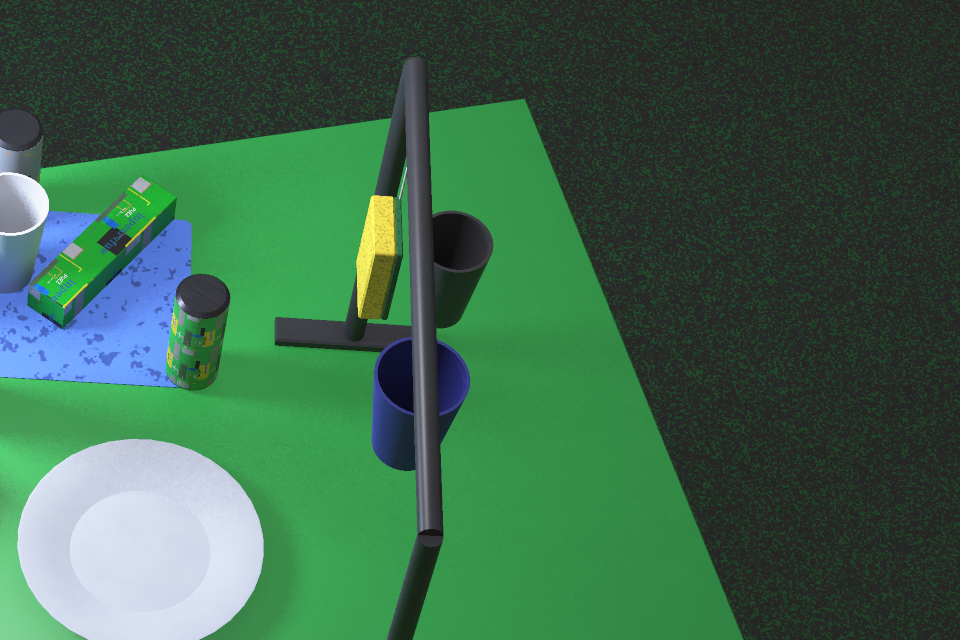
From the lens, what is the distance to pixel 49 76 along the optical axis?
403.7cm

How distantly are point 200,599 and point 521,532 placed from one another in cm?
33.1

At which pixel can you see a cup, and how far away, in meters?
(457,262), 2.605 meters

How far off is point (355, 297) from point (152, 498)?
0.287 m

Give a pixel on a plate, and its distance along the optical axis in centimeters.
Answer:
(140, 543), 279.3 centimeters

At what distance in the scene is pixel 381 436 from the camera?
248.0cm

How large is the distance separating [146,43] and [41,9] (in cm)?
15.6

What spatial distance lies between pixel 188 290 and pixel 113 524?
0.237 m

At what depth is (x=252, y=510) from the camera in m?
2.817

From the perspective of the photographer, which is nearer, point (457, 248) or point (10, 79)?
point (457, 248)

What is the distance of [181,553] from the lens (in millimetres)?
2794

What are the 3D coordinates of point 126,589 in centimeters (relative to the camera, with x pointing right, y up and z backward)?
(-33.6, -25.6, -276.2)

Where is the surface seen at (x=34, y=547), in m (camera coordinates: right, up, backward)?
(-0.422, -0.216, -2.758)

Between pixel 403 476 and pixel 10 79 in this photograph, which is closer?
pixel 403 476

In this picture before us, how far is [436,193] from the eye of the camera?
3.104 metres

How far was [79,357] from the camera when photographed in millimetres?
2907

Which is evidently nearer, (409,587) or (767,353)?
(409,587)

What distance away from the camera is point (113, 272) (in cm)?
295.7

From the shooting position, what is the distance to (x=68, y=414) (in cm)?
286.8
